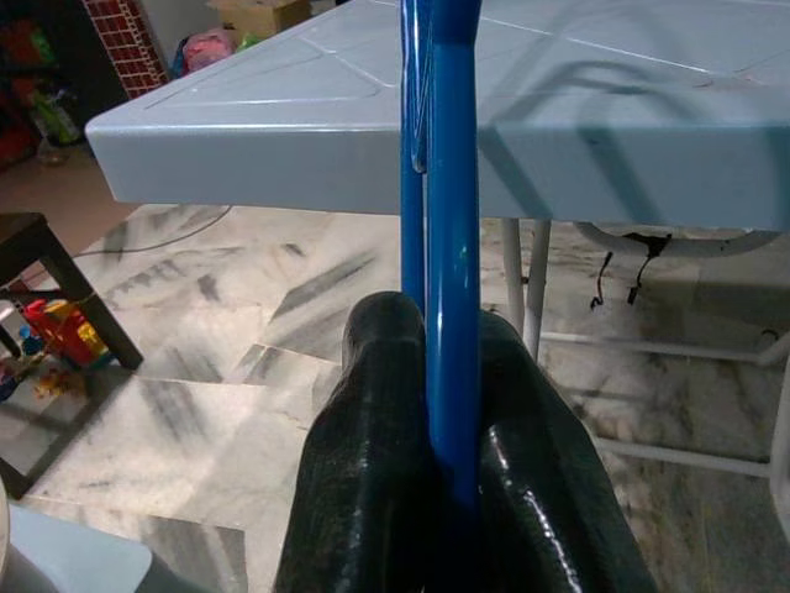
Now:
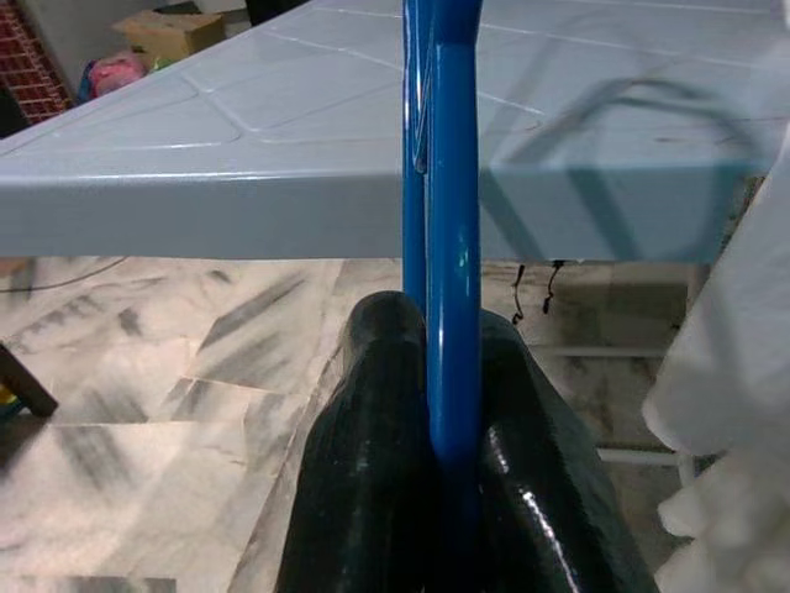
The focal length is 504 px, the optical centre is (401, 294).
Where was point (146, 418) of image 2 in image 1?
[221, 379]
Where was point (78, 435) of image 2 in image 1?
[160, 389]
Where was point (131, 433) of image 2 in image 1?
[207, 391]
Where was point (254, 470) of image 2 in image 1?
hidden
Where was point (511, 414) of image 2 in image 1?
on the gripper
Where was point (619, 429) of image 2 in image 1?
[699, 433]
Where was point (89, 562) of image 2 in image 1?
[168, 505]
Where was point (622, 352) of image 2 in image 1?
[708, 353]
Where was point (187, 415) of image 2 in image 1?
[258, 380]
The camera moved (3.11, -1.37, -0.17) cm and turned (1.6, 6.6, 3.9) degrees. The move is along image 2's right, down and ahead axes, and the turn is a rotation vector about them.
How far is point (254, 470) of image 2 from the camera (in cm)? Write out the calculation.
Same point in image 1: hidden, so can't triangulate
Depth: about 96.4 cm
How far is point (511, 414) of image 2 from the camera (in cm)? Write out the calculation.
Same point in image 1: it moves with the camera, so can't triangulate
Depth: about 6.1 cm
